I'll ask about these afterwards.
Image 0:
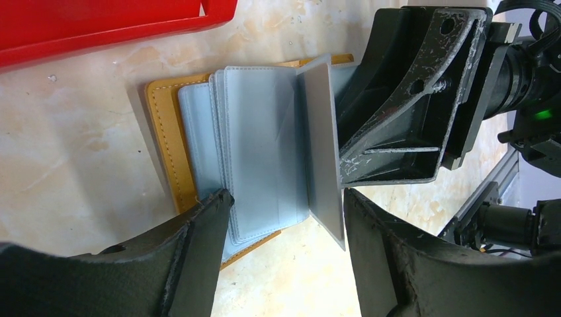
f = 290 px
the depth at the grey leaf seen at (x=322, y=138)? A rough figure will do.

151 millimetres

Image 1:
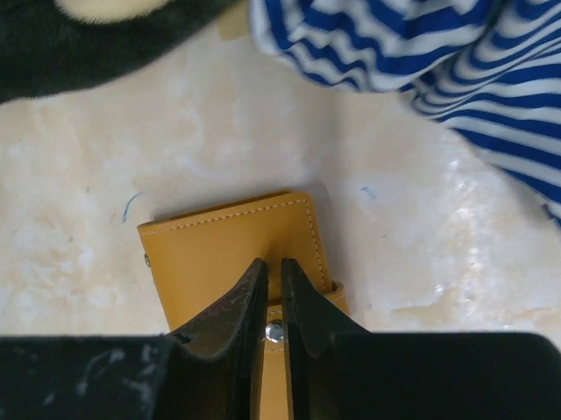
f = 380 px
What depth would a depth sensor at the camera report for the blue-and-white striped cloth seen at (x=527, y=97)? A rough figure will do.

114 millimetres

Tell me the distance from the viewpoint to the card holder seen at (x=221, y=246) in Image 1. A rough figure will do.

157 millimetres

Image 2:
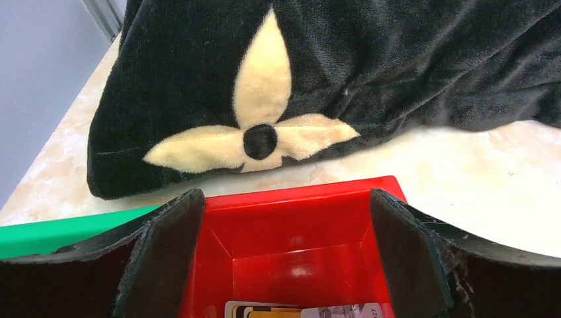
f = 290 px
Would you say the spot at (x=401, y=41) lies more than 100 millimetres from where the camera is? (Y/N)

Y

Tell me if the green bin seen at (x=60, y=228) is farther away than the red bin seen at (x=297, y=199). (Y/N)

Y

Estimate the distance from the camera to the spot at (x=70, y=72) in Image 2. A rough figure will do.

389 millimetres

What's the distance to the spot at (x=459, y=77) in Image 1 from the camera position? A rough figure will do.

98 millimetres

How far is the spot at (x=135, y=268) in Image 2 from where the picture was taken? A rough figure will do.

82 millimetres

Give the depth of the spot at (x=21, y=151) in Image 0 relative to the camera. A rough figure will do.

103 millimetres

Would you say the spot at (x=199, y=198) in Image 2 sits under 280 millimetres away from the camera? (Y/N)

Y

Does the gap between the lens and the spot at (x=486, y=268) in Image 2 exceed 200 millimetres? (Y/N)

N

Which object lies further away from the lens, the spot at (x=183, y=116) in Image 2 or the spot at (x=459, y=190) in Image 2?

the spot at (x=459, y=190) in Image 2

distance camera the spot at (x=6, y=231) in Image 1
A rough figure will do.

196 millimetres

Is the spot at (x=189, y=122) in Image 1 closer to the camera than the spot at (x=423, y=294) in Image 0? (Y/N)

N

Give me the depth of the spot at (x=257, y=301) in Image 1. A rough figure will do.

122 millimetres

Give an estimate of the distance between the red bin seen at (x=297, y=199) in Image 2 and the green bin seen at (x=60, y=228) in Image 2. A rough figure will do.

155 millimetres

